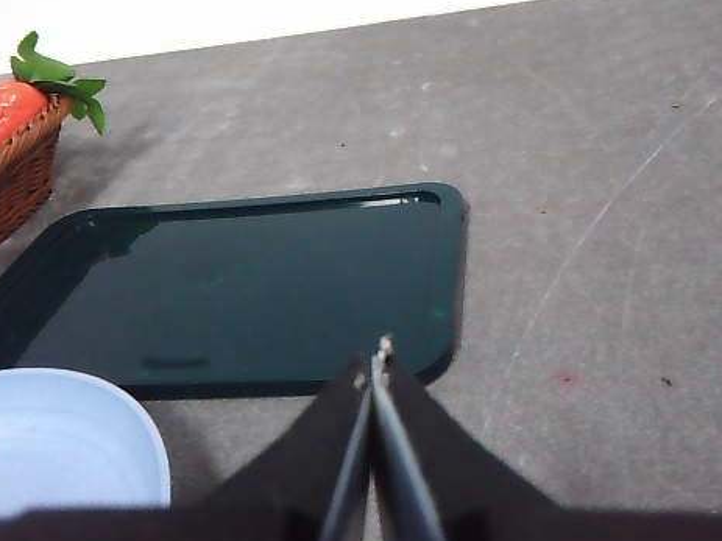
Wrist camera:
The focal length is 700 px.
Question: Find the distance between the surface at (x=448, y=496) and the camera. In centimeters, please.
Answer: 8.3 centimeters.

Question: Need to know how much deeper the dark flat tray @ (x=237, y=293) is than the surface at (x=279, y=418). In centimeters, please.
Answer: 7.1 centimeters.

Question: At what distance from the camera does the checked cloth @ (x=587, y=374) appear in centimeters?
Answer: Not in the image.

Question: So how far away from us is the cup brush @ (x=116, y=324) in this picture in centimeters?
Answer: Not found.

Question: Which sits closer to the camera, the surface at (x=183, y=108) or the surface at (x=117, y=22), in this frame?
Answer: The surface at (x=183, y=108).

